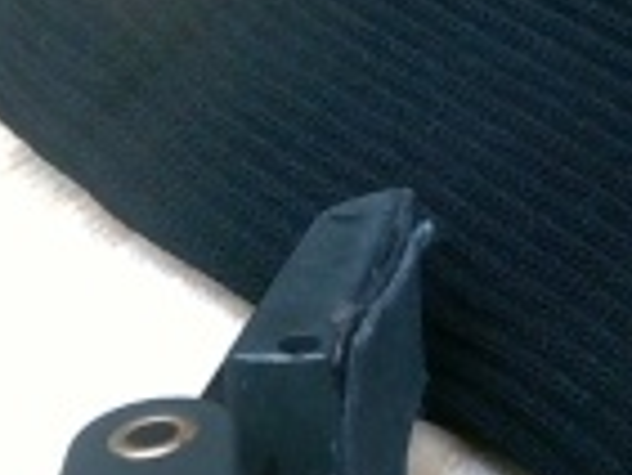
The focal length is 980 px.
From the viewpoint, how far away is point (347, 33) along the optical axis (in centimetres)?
11.5

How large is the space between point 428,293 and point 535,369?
13 millimetres

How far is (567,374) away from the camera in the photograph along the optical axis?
0.091 meters

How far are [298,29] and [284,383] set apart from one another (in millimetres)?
69

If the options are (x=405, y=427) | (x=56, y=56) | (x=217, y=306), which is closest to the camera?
(x=405, y=427)

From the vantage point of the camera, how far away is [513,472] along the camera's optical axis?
0.339 ft

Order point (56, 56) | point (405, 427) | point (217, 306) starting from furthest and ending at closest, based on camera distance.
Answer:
point (56, 56) → point (217, 306) → point (405, 427)

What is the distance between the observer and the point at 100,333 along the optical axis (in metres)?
0.121

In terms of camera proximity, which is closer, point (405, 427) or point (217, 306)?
point (405, 427)

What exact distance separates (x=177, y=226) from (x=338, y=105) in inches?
1.10

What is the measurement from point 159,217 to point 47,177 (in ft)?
0.059

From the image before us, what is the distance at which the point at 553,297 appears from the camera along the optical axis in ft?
0.302

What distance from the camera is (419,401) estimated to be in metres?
0.095

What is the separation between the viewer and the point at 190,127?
5.02 inches

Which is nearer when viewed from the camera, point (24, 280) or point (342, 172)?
point (342, 172)

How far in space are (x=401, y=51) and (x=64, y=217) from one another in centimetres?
4.8

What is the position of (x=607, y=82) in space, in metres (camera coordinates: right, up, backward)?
(0.034, 0.018, -0.111)

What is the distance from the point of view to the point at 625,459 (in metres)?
0.091

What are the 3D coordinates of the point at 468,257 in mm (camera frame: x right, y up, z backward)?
(15, -2, -96)

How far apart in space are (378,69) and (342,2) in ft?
0.065

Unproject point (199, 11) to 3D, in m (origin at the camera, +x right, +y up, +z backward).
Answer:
(-0.015, 0.030, -0.134)

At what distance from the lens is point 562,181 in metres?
0.096
